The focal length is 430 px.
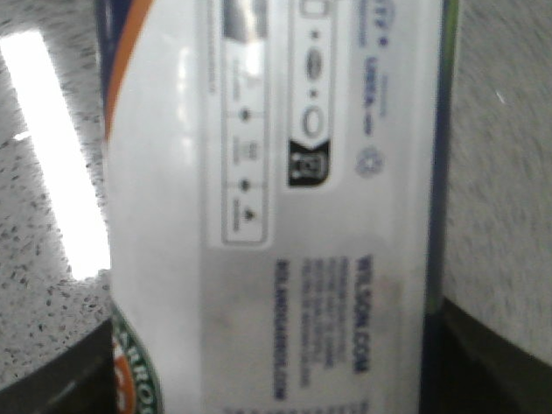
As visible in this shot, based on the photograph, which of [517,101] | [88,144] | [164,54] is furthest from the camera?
[517,101]

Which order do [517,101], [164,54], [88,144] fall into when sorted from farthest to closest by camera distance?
[517,101] → [88,144] → [164,54]

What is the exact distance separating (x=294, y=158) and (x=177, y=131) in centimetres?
1.6

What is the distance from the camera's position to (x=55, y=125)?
0.593 ft

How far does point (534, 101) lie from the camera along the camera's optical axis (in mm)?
228

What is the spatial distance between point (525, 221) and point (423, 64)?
0.667ft

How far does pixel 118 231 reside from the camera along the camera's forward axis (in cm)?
6.4

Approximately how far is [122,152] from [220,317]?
0.027 meters

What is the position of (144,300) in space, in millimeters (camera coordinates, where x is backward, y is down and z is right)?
(-62, 13, -19)

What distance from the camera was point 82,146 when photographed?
0.602ft

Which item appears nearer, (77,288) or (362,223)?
(362,223)

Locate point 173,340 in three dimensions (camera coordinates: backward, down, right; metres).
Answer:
(-0.061, 0.019, -0.014)

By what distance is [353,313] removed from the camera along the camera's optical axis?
6.0cm

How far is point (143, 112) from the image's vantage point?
5.8 cm

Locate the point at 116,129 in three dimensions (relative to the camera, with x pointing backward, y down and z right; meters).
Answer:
(-0.060, -0.011, -0.022)

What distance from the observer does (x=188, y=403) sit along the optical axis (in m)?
0.064

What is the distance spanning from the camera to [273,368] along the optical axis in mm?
58

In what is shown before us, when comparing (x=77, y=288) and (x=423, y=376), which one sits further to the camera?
(x=77, y=288)

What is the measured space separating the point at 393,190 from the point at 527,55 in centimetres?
21.5

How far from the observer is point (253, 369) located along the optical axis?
5.9 centimetres

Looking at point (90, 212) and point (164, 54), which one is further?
point (90, 212)

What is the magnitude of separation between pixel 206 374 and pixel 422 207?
0.039 metres

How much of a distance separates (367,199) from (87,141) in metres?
0.157
